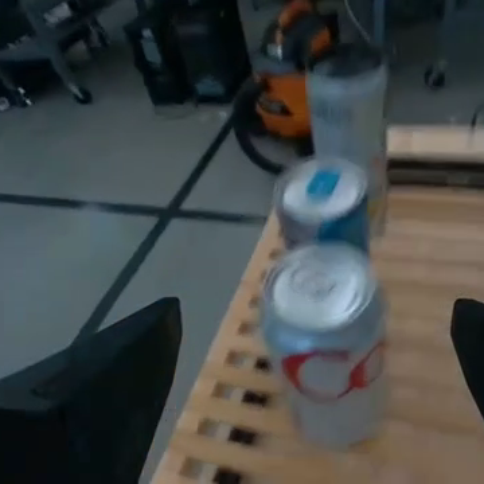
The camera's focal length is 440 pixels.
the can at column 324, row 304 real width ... 2 inches
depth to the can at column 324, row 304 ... 8 inches
